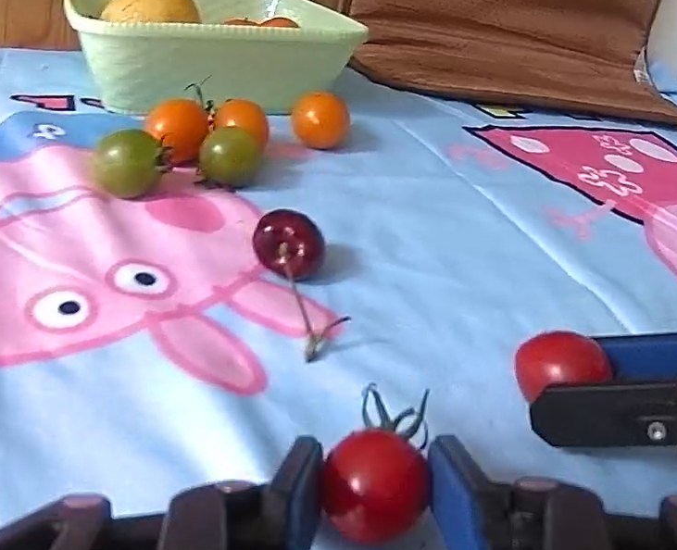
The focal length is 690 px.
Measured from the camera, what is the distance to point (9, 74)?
0.392 metres

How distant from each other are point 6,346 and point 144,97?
0.203 m

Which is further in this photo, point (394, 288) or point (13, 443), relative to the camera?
point (394, 288)

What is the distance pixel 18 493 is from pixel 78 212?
5.36 inches

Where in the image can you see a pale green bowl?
(220,64)

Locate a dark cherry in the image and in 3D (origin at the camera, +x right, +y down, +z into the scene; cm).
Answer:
(288,244), at (-1.7, -1.0, 24.0)

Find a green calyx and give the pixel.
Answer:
(380,413)

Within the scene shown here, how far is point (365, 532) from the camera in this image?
0.139m

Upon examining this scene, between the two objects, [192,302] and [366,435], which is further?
[192,302]

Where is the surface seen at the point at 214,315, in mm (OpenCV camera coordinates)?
(-40, 13, 222)

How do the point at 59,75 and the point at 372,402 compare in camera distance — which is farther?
the point at 59,75

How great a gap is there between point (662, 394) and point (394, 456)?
0.251ft

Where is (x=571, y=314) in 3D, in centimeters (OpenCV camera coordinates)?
(9.2, 1.5, 26.1)

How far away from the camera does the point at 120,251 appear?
24.3cm

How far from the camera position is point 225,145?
28.9 centimetres

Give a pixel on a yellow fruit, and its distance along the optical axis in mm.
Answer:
[150,1], 382 mm

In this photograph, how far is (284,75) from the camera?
14.72 inches

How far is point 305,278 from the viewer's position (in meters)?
0.250

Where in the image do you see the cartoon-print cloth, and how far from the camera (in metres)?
(461, 249), 0.288 metres

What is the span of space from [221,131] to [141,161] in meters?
0.042

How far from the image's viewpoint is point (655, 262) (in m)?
0.317

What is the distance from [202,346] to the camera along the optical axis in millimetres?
208
